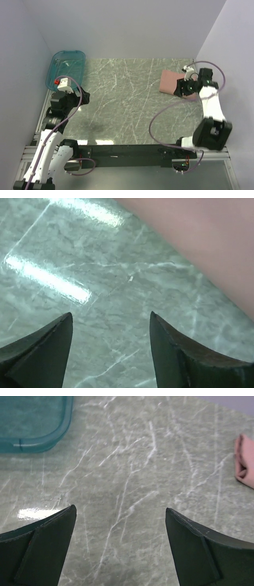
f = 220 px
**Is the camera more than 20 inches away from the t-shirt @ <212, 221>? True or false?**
False

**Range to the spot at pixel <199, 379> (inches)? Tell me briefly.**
Depth: 2.3 inches.

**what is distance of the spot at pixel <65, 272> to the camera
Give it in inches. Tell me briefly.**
About 12.0 inches from the camera.

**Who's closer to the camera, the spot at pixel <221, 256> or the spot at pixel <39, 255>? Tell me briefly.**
The spot at pixel <221, 256> is closest.

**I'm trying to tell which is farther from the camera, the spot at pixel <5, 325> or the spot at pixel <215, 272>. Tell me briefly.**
That's the spot at pixel <5, 325>.

